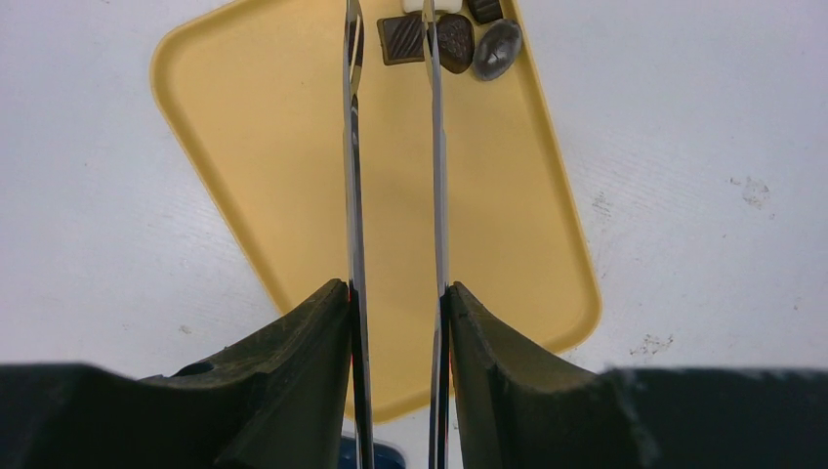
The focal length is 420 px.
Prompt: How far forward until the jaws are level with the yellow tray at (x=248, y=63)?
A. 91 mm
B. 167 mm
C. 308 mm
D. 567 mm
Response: B. 167 mm

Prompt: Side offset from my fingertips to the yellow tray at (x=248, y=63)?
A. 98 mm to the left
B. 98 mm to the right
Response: A. 98 mm to the left

